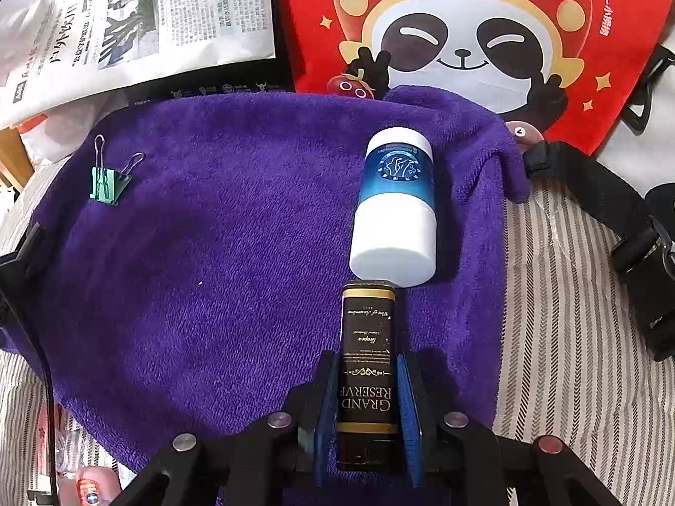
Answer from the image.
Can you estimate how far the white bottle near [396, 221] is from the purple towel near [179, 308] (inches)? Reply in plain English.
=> Going straight from the purple towel near [179, 308] to the white bottle near [396, 221] covers 4.5 inches.
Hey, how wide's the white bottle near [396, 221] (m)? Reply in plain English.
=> The breadth of the white bottle near [396, 221] is about 0.032 meters.
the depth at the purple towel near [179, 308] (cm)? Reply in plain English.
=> The estimated depth of the purple towel near [179, 308] from the camera is 13.9 centimeters.
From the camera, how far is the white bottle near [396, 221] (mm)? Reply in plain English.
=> From the lens, the white bottle near [396, 221] is about 120 millimeters away.
